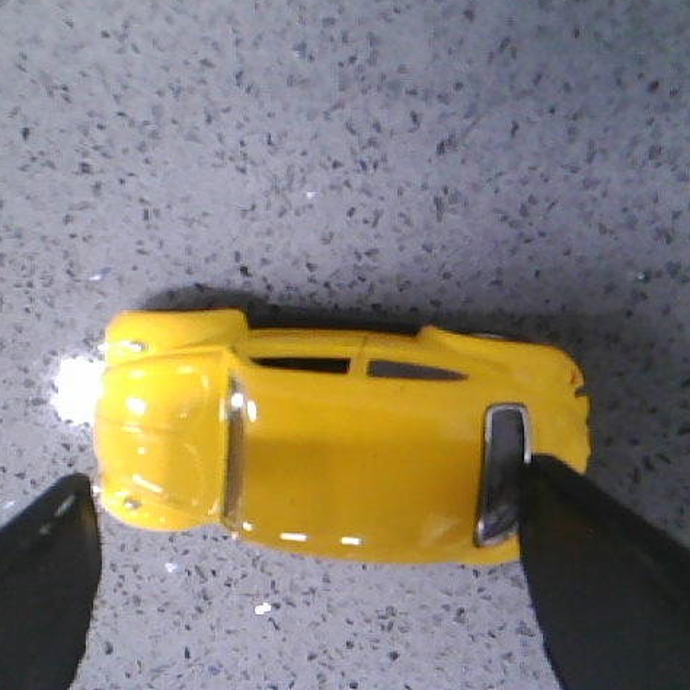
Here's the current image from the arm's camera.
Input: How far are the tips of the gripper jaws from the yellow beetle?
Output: approx. 1.7 centimetres
